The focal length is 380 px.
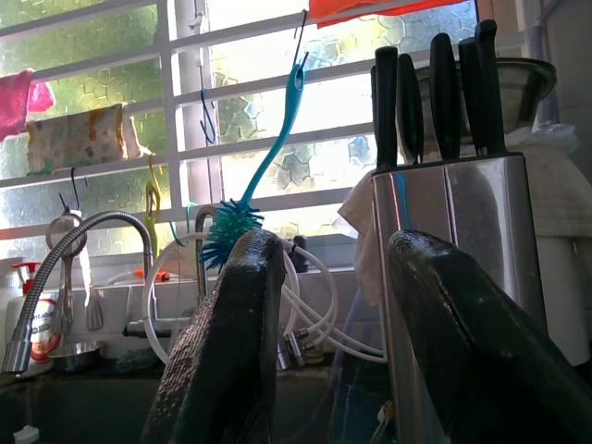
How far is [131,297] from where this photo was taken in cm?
64.9

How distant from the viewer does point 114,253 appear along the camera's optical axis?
718mm

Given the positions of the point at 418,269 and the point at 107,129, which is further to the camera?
the point at 107,129

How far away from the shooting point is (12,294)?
653 millimetres

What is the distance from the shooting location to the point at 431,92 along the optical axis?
318 millimetres

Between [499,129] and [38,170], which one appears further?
[38,170]

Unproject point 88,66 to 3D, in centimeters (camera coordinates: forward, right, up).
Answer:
(74.3, -42.4, 30.5)

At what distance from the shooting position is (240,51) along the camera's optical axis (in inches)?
26.73

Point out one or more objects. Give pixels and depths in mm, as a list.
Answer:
- pale cloth (84, 139): 710 mm
- steel knife block (462, 232): 256 mm
- white cloth (365, 223): 450 mm
- flexible steel spray faucet (43, 269): 469 mm
- soap pump bottle (42, 319): 640 mm
- turquoise bottle brush (231, 227): 430 mm

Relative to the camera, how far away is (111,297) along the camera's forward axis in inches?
26.23

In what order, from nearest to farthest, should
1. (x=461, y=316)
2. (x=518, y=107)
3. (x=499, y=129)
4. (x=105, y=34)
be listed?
(x=461, y=316) < (x=499, y=129) < (x=518, y=107) < (x=105, y=34)

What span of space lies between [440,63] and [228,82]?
46.6cm

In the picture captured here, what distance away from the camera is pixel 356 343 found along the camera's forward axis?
496 mm

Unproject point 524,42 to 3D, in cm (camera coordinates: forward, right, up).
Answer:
(55.1, 34.6, 26.3)

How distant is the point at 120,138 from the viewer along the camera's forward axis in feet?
2.284

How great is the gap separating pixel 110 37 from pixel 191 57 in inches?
8.07

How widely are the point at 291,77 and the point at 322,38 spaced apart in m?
0.134

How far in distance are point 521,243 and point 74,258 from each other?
721mm
